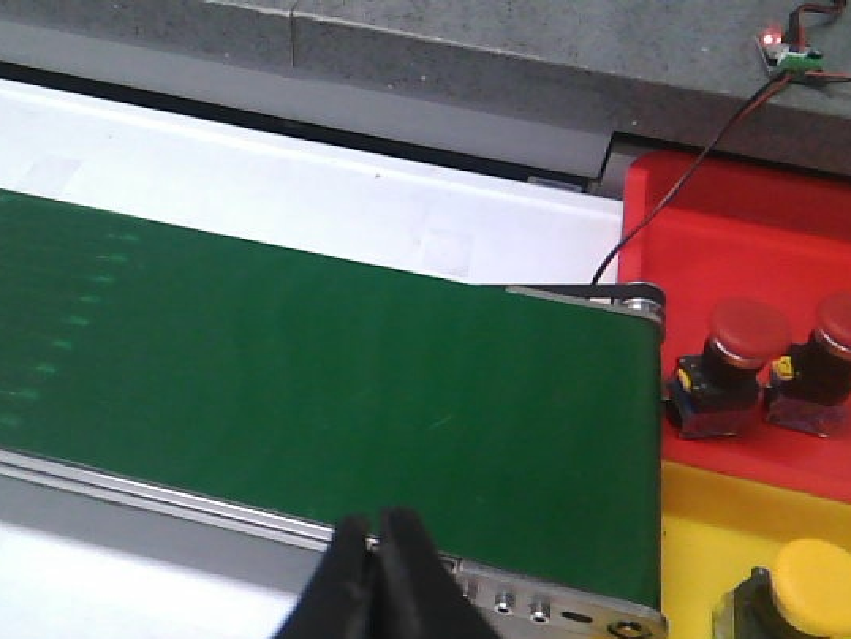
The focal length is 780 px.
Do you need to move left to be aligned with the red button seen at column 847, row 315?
no
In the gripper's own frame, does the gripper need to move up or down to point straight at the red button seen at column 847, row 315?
down
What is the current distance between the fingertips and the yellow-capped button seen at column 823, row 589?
24.5cm
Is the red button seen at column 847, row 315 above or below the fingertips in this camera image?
above
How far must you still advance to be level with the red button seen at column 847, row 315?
26.8cm
